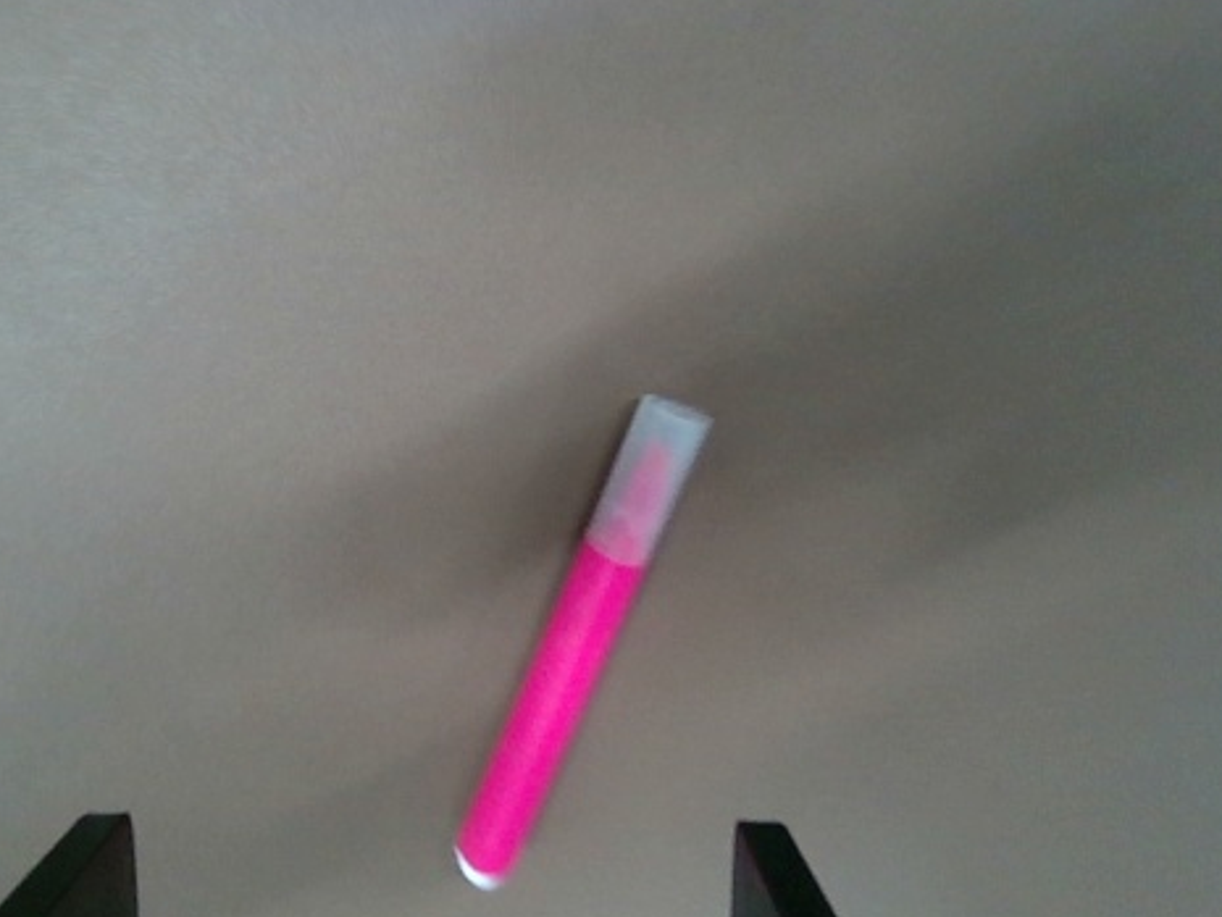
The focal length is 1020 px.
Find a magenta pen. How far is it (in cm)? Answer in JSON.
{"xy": [576, 652], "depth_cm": 23.5}
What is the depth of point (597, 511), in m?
0.230
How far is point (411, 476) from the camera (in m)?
0.231
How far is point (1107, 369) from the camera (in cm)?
22.4
